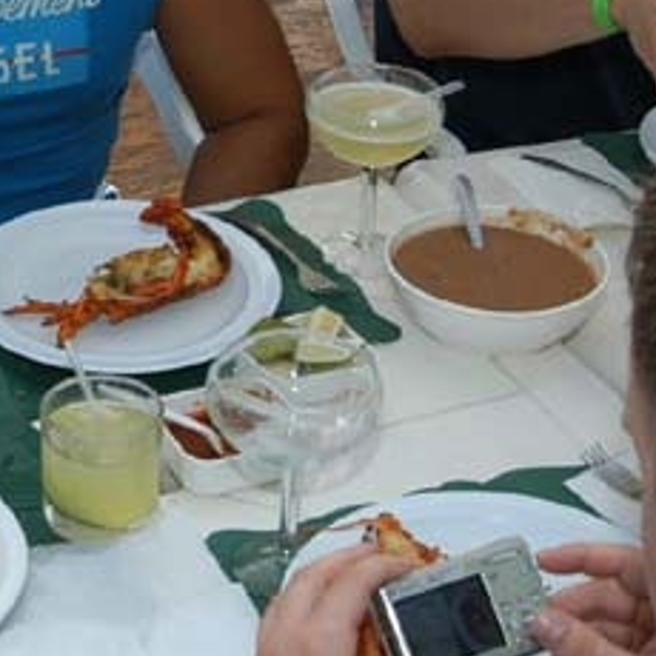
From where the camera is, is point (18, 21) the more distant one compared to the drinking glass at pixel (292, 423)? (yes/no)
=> Yes.
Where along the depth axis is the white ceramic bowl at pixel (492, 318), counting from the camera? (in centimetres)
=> 208
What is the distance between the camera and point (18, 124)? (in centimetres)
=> 261
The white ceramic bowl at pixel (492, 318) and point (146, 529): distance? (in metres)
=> 0.36
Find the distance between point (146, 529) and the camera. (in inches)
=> 75
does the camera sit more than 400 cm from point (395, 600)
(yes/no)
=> No.
